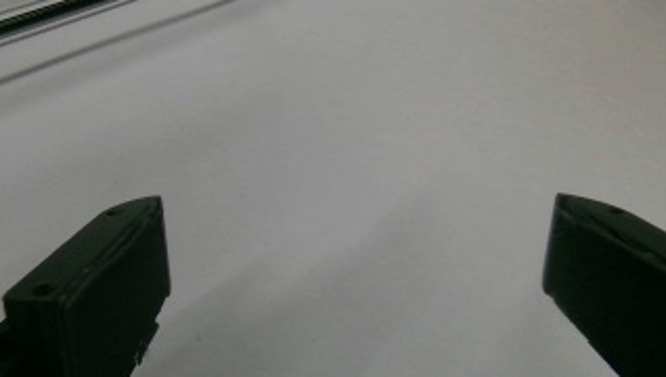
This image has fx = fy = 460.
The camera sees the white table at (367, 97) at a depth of eighteen centimetres.
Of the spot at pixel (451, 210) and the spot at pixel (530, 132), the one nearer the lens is the spot at pixel (451, 210).
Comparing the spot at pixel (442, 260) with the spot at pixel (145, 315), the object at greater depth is the spot at pixel (442, 260).
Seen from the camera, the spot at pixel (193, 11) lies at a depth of nineteen centimetres.
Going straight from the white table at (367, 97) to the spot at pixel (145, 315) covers thirteen centimetres.
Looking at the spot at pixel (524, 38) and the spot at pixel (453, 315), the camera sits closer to the spot at pixel (453, 315).
